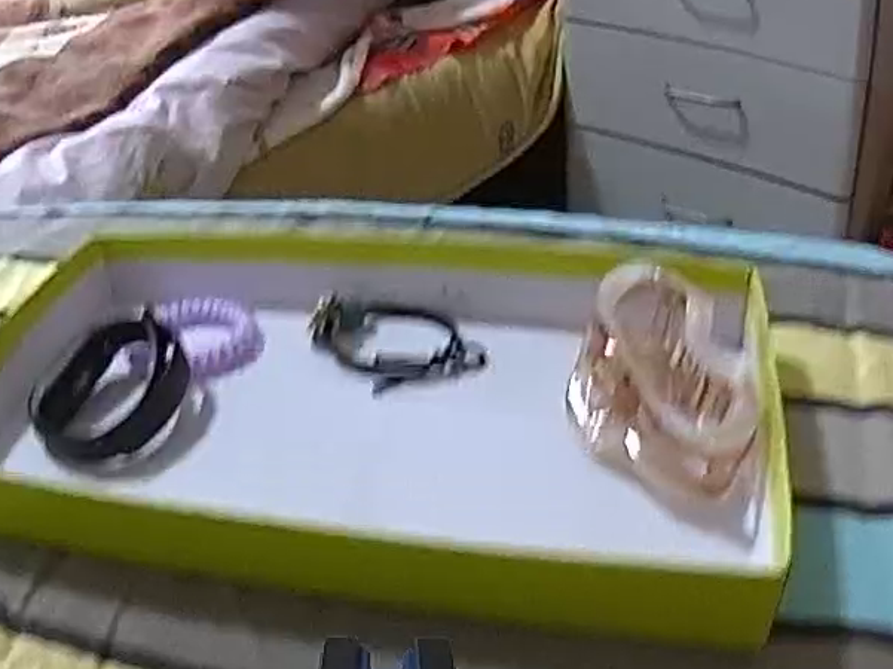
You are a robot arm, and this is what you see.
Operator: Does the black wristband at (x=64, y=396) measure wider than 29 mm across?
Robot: Yes
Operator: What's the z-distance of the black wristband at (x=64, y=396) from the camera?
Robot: 33 cm
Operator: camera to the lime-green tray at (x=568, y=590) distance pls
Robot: 23 cm
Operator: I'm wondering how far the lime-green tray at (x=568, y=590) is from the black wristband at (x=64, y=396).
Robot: 20 cm
